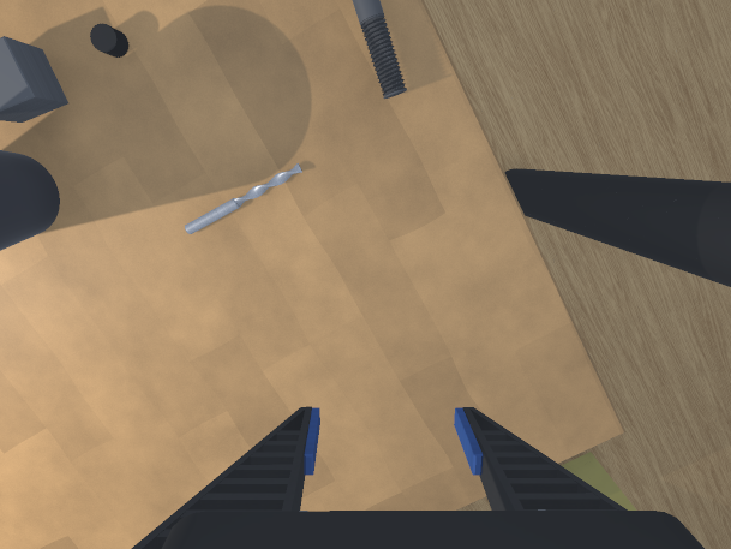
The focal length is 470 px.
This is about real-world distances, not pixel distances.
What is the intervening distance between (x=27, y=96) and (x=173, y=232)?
0.111 m

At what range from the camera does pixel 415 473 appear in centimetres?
37.3

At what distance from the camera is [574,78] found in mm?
967

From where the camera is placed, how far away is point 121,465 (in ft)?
1.209

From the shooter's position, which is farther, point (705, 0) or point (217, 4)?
point (705, 0)

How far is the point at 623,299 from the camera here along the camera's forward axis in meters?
1.083

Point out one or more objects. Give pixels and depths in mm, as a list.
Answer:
- cube (16, 82): 268 mm
- cap (109, 40): 281 mm
- bolt (377, 37): 281 mm

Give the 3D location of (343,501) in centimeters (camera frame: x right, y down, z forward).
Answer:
(-1.7, 18.2, 37.9)

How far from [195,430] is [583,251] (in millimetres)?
945

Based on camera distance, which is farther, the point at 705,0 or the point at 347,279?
the point at 705,0

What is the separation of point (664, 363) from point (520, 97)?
710mm

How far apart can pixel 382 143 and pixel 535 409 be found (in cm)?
22.9

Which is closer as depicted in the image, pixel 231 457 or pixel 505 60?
pixel 231 457

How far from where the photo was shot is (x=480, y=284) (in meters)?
0.337

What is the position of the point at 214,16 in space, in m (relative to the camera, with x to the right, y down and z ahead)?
(-0.095, -0.162, 0.293)

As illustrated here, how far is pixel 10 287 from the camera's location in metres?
0.333

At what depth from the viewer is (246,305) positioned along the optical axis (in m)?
0.338

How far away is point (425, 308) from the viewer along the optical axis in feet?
1.117
